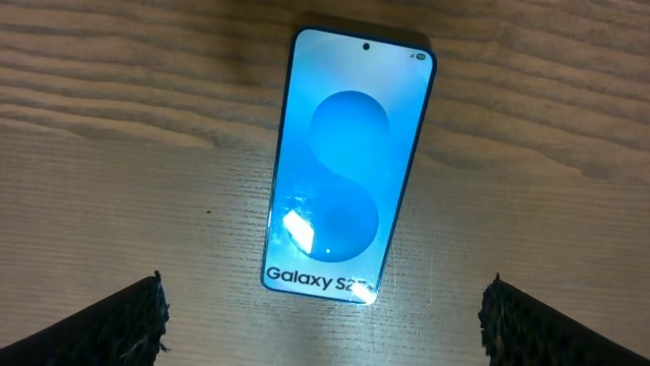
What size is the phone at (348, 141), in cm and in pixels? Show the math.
Physical size ≈ 15.4 cm
Edges: (322, 297), (367, 36)
Size in pixels = √((367 − 322)² + (297 − 36)²) = 265 px
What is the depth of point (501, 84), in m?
0.180
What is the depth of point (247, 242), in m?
0.208
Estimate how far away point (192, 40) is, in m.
0.171
